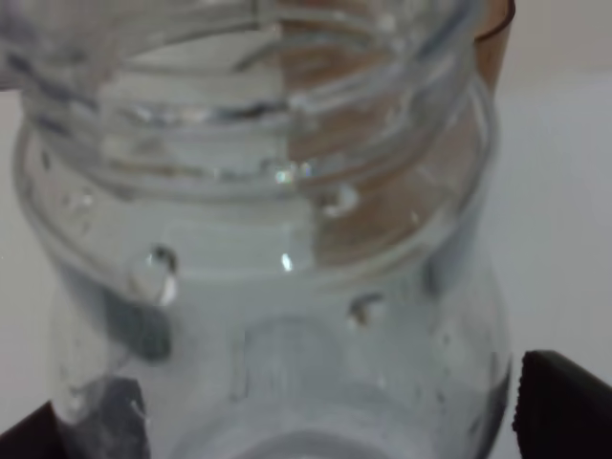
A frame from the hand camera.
Tell me the distance between the camera and the spot at pixel x=43, y=377. A rough figure will do. Use a full sentence. Answer: The distance from the camera to the spot at pixel x=43, y=377 comes out to 0.16 meters.
How far off is the spot at pixel x=538, y=299 from whoever took this picture? A rough figure will do. Use a full sentence. Answer: Looking through the camera, the spot at pixel x=538, y=299 is about 0.18 meters away.
Report the depth value at the spot at pixel x=526, y=32. A rough figure will do. Use a full sentence. Answer: The scene depth at the spot at pixel x=526, y=32 is 0.31 meters.
What depth does the camera see the spot at pixel x=486, y=219 at? A rough figure will do. Use a full sentence. Answer: The distance from the camera to the spot at pixel x=486, y=219 is 0.20 meters.
Range to the spot at pixel x=557, y=277? A rough figure will do. Use a full sentence. Answer: Seen from the camera, the spot at pixel x=557, y=277 lies at a depth of 0.18 meters.
What's the depth to the spot at pixel x=571, y=265? A rough figure will do. Use a full sentence. Answer: Measured from the camera, the spot at pixel x=571, y=265 is 0.19 meters away.
